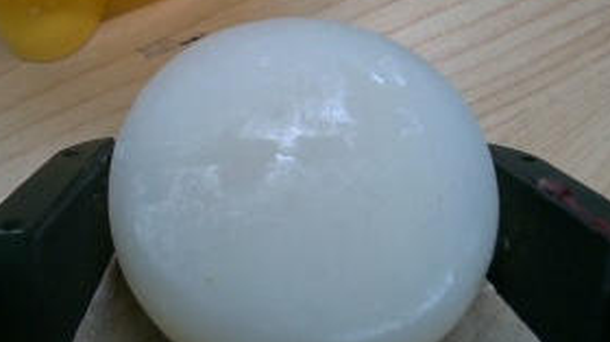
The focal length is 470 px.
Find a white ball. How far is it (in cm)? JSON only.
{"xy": [303, 188], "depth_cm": 7.1}
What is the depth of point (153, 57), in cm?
13.1
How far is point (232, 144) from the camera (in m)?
0.074
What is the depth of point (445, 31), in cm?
13.4
